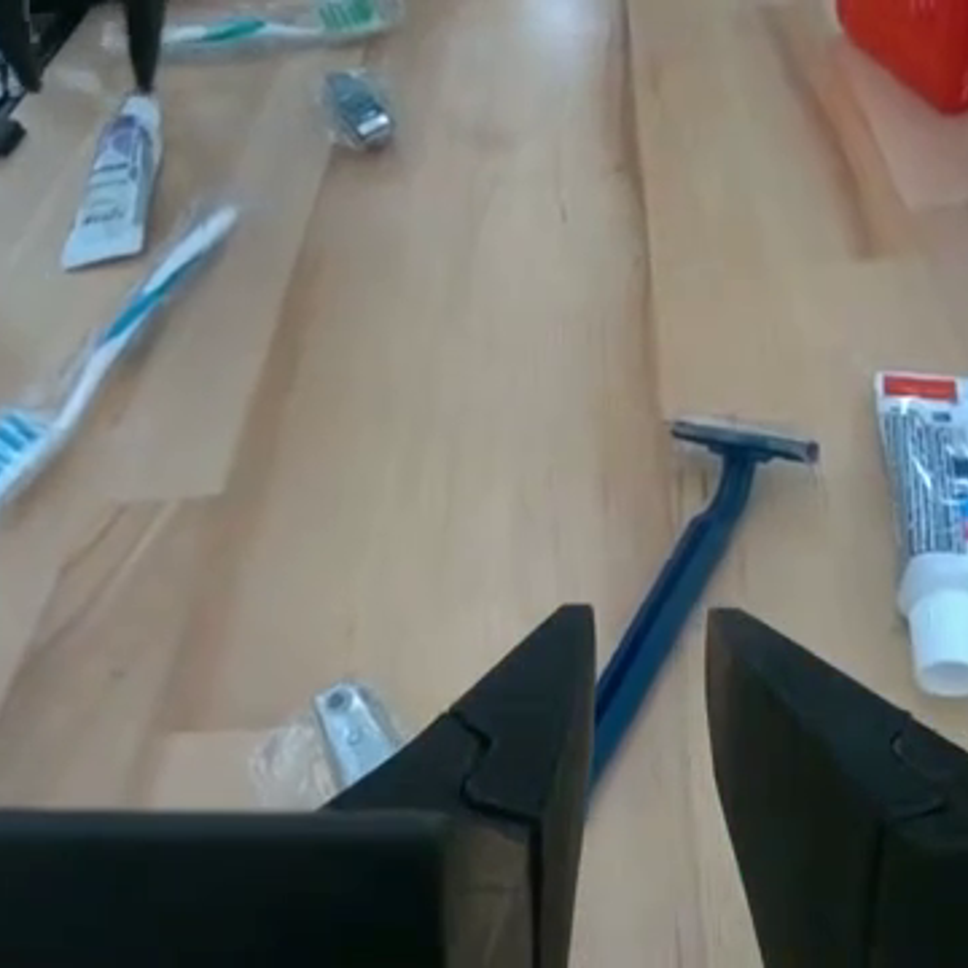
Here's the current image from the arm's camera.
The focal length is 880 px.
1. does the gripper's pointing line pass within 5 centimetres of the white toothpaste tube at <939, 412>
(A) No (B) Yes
A
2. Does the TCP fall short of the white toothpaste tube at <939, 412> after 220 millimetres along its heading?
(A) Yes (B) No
B
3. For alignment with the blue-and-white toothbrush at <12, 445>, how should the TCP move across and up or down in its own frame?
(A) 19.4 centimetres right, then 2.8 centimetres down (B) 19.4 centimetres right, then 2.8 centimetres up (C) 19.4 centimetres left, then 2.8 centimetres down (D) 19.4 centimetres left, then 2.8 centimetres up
C
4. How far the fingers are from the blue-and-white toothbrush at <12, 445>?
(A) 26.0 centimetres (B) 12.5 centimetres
A
